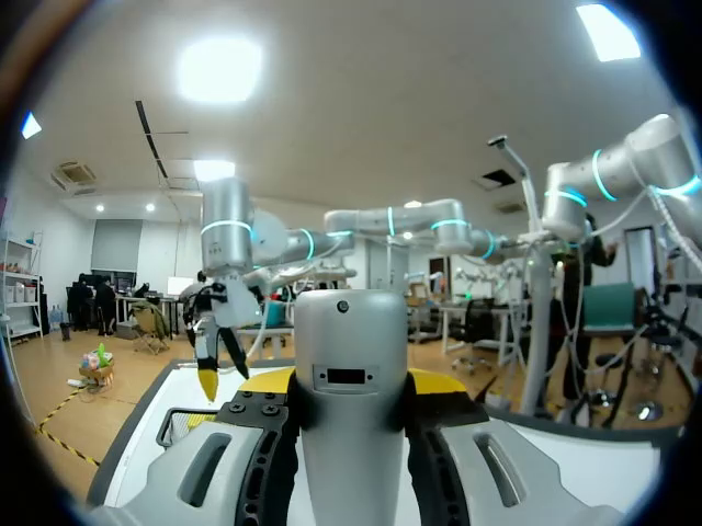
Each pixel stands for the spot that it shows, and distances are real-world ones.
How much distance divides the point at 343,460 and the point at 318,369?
1.73 inches

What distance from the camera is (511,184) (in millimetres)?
2887

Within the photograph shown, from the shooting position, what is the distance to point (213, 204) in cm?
35.2

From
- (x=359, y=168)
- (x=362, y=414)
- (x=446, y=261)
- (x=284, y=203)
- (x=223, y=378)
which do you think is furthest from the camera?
(x=446, y=261)

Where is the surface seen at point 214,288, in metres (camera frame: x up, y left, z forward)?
(-0.028, 0.226, 0.320)

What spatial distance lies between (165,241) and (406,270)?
18.202ft

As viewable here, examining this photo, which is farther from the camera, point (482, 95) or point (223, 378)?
point (482, 95)

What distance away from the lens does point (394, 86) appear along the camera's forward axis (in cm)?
146.0

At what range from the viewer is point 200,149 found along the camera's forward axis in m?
2.08

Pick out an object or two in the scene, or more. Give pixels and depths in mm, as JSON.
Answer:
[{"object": "probe", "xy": [349, 439], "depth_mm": 75}]

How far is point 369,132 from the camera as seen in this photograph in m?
2.15

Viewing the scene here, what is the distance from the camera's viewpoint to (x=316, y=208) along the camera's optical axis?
442.4 cm

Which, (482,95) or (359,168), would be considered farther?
(359,168)

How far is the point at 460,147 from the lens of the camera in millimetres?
2248

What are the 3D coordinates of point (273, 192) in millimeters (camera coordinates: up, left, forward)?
(1341, 1408, 3607)

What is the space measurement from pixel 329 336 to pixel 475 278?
3.91 metres

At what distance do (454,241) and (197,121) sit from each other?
256.4cm

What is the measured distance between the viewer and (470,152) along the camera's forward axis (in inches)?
90.96
